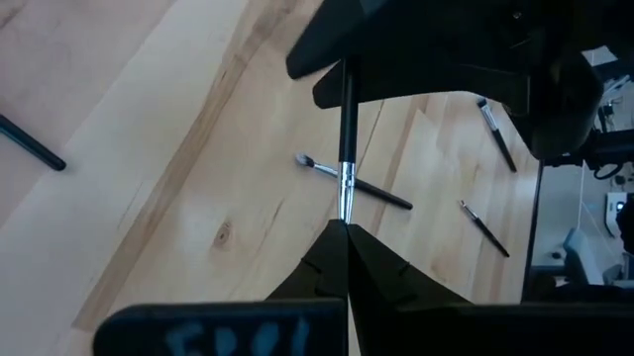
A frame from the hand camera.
Point (366, 336) sits 3.1 in from the camera.
In the depth comparison of point (485, 187) and point (155, 204), the closer one is point (155, 204).
The range from the camera to point (68, 340) is 5.9 in.
The range from the camera to point (106, 157) is 6.4 in.
Seen from the camera, point (371, 45) lies at a depth of 4.1 in.
Point (500, 182) has a depth from the camera of 17.4 in.
